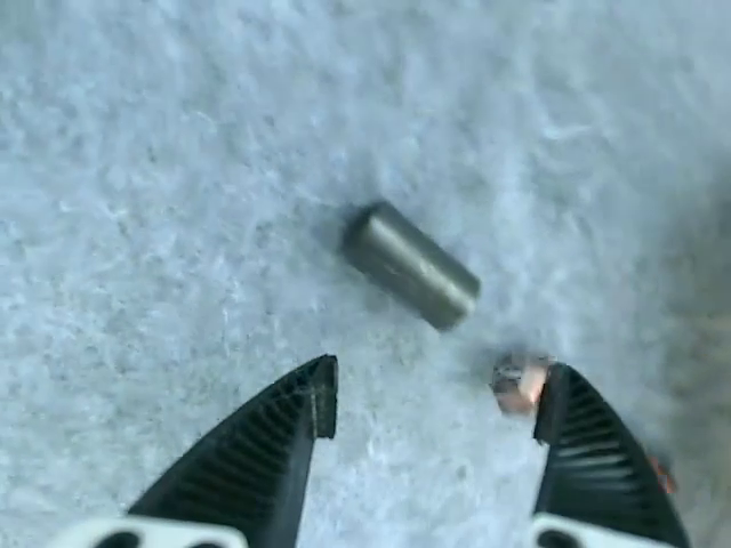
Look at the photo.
1. How far should the jaws open to grab the dark sleeve?
Approximately 1.7 cm.
2. Next: overall length of the dark sleeve.
Approximately 4.0 cm.
